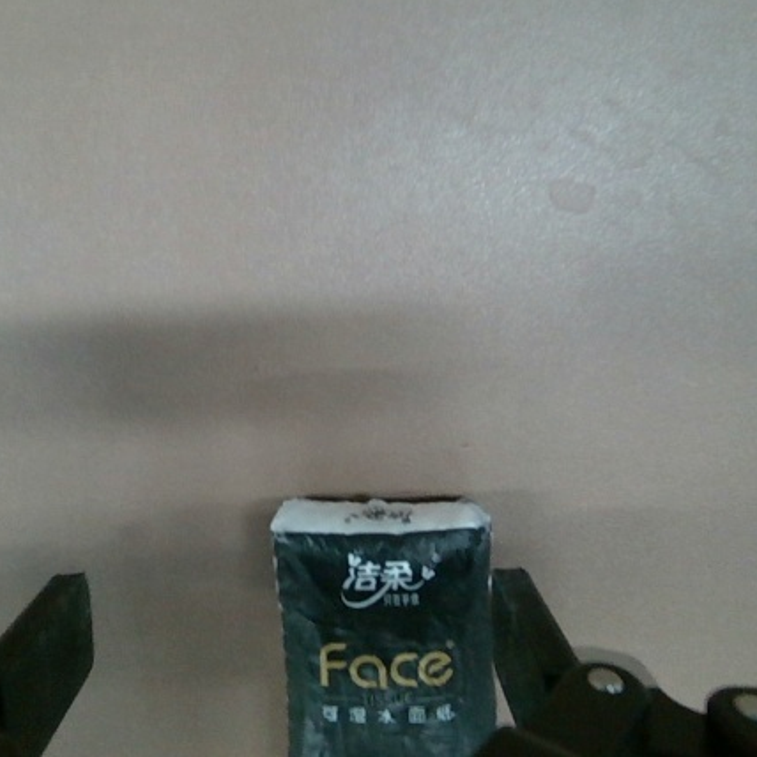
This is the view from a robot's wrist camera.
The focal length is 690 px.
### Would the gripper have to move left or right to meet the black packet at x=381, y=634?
Right

